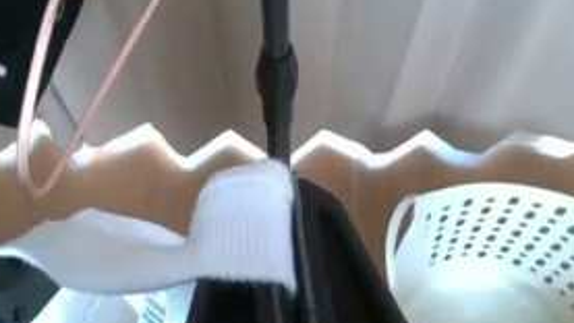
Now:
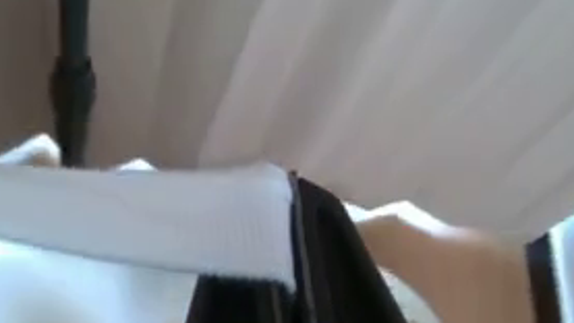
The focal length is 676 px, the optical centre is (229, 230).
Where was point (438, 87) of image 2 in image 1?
out of view
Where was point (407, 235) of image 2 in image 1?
out of view
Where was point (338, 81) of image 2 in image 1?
[528, 14]
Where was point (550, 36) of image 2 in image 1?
out of view
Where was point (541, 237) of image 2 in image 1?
out of view
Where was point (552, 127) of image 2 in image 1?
out of view
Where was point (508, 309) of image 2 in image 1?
out of view
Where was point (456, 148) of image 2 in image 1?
out of view
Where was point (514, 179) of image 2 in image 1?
out of view
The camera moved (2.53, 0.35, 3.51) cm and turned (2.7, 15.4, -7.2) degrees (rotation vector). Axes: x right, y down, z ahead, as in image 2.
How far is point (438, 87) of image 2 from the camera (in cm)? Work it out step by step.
Same point in image 1: out of view, so can't triangulate
Depth by eye ≈ 108.7 cm
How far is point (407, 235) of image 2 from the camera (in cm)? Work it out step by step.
Same point in image 1: out of view, so can't triangulate
Depth by eye ≈ 153.2 cm
